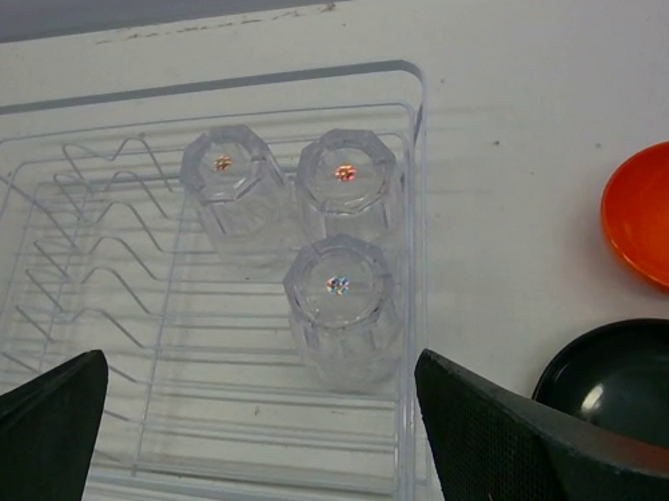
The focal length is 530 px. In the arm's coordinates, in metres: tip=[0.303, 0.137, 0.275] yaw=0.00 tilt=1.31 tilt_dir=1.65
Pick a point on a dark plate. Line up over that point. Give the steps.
Dark plate: pixel (612, 380)
Spot straight below the gripper: (359, 456)
Offset right in the picture ≈ 0.168 m
Offset up in the picture ≈ 0.040 m
Picture right, in the arm's axes = (cos(yaw), sin(yaw)) = (cos(0.00), sin(0.00)) = (1.000, 0.000)
Picture up, in the arm's axes = (-sin(yaw), cos(yaw)) = (0.000, 1.000)
Move = offset right * picture right + offset up * picture up = 0.168 * (1.000, 0.000) + 0.040 * (0.000, 1.000) = (0.168, 0.040) m
Goal = tip + move = (0.303, 0.137) + (0.168, 0.040) = (0.471, 0.177) m
Distance to move = sqrt(0.168^2 + 0.040^2) = 0.173 m
Already lined up (within 0.02 m)? 0.173 >= 0.02, so no
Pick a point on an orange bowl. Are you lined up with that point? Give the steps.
Orange bowl: pixel (641, 194)
Spot straight below the gripper: (359, 456)
Offset right in the picture ≈ 0.209 m
Offset up in the picture ≈ 0.162 m
Picture right, in the arm's axes = (cos(yaw), sin(yaw)) = (cos(0.00), sin(0.00)) = (1.000, 0.000)
Picture up, in the arm's axes = (-sin(yaw), cos(yaw)) = (0.000, 1.000)
Move = offset right * picture right + offset up * picture up = 0.209 * (1.000, 0.000) + 0.162 * (0.000, 1.000) = (0.209, 0.162) m
Goal = tip + move = (0.303, 0.137) + (0.209, 0.162) = (0.512, 0.299) m
Distance to move = sqrt(0.209^2 + 0.162^2) = 0.264 m
Lined up (within 0.02 m)? 0.264 >= 0.02, so no
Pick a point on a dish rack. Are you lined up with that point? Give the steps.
Dish rack: pixel (83, 253)
Spot straight below the gripper: (359, 456)
Offset right in the picture ≈ -0.250 m
Offset up in the picture ≈ 0.194 m
Picture right, in the arm's axes = (cos(yaw), sin(yaw)) = (cos(0.00), sin(0.00)) = (1.000, 0.000)
Picture up, in the arm's axes = (-sin(yaw), cos(yaw)) = (0.000, 1.000)
Move = offset right * picture right + offset up * picture up = -0.250 * (1.000, 0.000) + 0.194 * (0.000, 1.000) = (-0.250, 0.194) m
Goal = tip + move = (0.303, 0.137) + (-0.250, 0.194) = (0.053, 0.331) m
Distance to move = sqrt((-0.250)^2 + 0.194^2) = 0.316 m
Lined up (within 0.02 m)? 0.316 >= 0.02, so no
